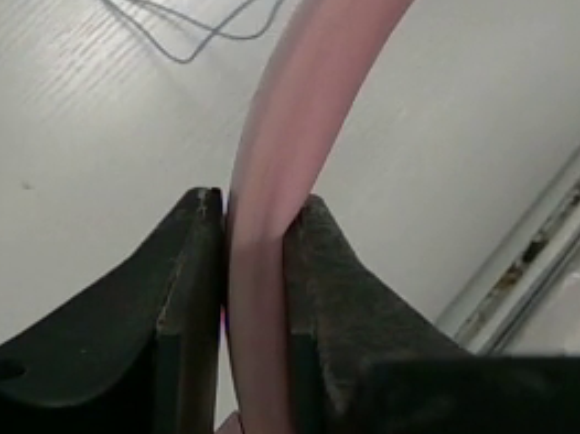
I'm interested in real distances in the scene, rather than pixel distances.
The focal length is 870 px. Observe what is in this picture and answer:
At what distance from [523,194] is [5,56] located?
0.268 meters

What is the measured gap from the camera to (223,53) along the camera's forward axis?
1.407 ft

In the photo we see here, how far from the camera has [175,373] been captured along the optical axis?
3.47 inches

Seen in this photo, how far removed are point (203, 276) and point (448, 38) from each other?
357 millimetres

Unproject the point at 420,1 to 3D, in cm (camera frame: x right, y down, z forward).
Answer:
(6.8, -11.3, 44.2)

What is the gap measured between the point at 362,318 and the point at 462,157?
0.357 metres

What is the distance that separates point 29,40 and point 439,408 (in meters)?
0.419

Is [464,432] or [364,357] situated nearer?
[464,432]

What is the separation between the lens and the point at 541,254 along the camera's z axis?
0.437 m

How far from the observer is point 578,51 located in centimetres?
44.9

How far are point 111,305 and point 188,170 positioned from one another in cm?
32.9

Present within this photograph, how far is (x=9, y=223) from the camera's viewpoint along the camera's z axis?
1.349 feet

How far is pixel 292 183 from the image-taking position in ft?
0.406

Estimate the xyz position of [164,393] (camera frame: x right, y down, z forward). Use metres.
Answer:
(-0.012, 0.016, 0.084)

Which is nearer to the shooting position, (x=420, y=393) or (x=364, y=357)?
(x=420, y=393)

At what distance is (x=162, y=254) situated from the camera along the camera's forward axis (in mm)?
114

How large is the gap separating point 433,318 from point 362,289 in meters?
0.337

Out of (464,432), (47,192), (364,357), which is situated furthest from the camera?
(47,192)

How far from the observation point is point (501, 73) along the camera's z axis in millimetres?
444

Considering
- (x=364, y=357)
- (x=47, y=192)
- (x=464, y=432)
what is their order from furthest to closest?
1. (x=47, y=192)
2. (x=364, y=357)
3. (x=464, y=432)

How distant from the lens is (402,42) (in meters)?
0.439

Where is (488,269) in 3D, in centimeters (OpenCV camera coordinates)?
(9.8, 2.5, 43.4)
